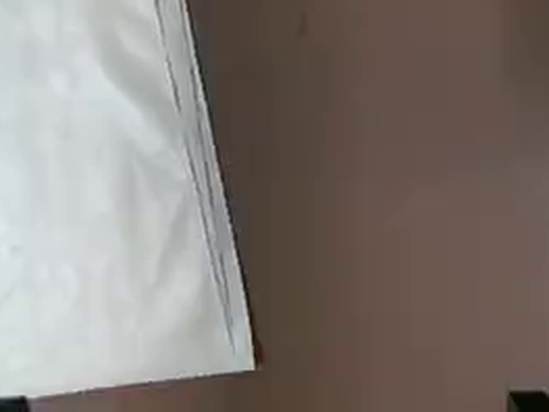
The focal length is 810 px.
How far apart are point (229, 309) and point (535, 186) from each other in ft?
0.892

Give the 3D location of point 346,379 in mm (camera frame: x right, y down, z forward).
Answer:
(62, 145, 700)

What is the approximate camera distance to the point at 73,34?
64.5cm

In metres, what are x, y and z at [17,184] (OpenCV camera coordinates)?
(-0.211, -0.020, 0.679)

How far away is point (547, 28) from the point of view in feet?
2.006

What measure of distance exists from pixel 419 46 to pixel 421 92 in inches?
1.44

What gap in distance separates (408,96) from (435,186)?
0.077 metres

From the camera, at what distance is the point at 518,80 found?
624 millimetres

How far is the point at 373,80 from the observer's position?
2.082ft

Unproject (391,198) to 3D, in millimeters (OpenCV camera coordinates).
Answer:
(96, -7, 657)

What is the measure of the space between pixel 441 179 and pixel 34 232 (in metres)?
0.340

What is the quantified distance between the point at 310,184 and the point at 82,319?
22.6cm

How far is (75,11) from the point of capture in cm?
63.9

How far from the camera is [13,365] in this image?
72.0cm

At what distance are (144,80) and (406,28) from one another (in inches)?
8.42

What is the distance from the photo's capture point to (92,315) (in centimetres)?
70.2

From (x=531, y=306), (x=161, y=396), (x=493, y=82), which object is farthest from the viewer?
(x=161, y=396)

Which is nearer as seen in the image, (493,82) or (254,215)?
(493,82)

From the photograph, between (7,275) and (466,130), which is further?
(7,275)

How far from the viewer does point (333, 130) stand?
2.124 ft

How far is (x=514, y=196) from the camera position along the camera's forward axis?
64.7 cm

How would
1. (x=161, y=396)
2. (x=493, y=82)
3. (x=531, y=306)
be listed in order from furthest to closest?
(x=161, y=396) > (x=531, y=306) > (x=493, y=82)
